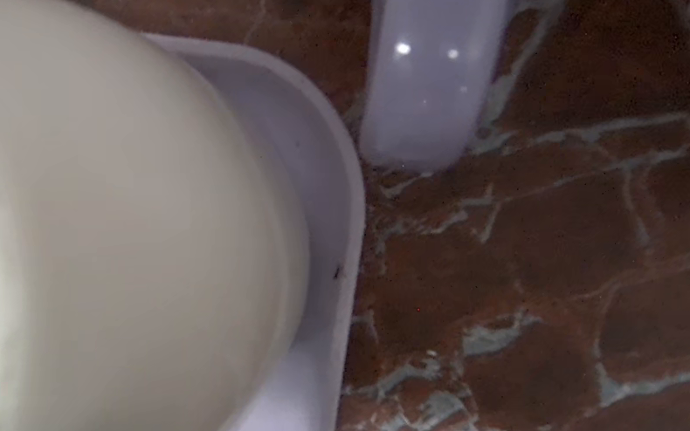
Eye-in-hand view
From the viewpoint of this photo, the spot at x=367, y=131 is 0.09 m away.
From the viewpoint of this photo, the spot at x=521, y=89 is 0.15 m away.
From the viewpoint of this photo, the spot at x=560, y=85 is 0.15 m away.
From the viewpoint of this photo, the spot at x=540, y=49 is 0.15 m away.
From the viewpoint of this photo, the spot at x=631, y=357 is 0.15 m away.
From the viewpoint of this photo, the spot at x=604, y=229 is 0.15 m away.
